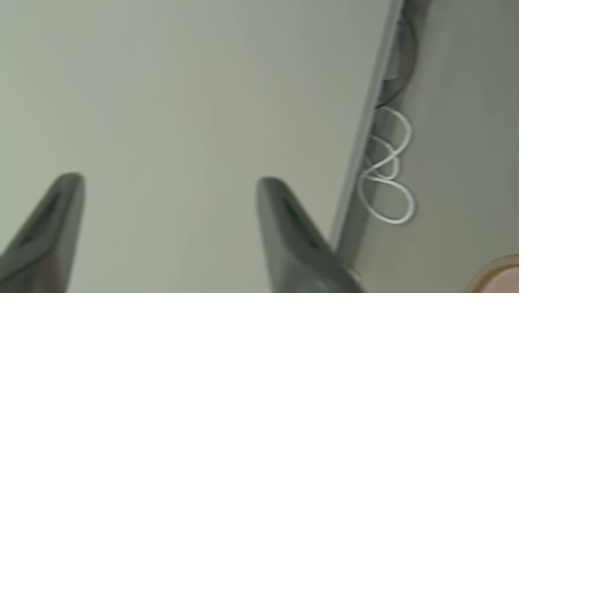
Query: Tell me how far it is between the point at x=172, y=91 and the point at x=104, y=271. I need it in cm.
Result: 35.0
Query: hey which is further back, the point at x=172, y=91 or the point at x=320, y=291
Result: point at x=172, y=91
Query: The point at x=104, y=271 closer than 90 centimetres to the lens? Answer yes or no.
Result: Yes.
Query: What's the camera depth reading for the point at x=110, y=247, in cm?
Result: 73.2
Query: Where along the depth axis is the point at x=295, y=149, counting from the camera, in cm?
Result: 76.4
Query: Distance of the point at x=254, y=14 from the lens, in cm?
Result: 65.7
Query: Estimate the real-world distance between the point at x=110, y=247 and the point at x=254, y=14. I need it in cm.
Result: 45.1
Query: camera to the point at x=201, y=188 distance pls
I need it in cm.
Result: 74.0
